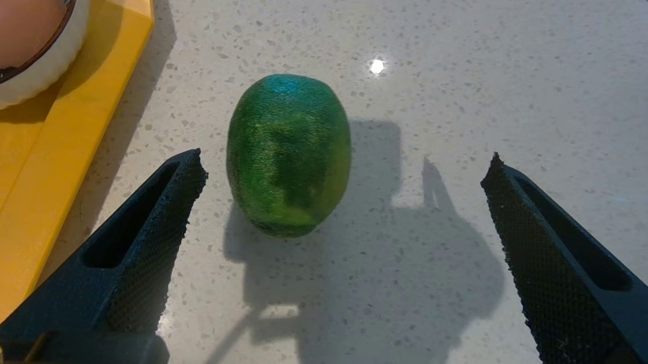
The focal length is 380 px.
the lime or the speckled stone counter in front: the lime
the lime - width: 0.060 m
